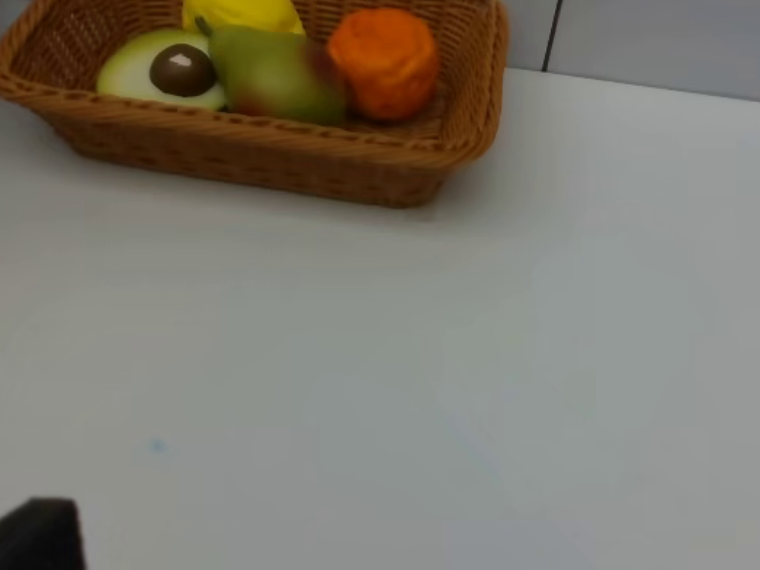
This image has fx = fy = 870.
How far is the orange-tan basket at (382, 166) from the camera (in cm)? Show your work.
Actual size ≈ 29.7 cm
Opposite edges: (6, 33), (502, 106)
Apparent size = √((502 - 6)² + (106 - 33)²) = 501 px
Distance = focal length · actual size / apparent size = 870 · 29.7 / 501 = 51.6 cm
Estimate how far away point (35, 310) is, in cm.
47.4
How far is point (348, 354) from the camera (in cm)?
47.2
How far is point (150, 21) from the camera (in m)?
0.636
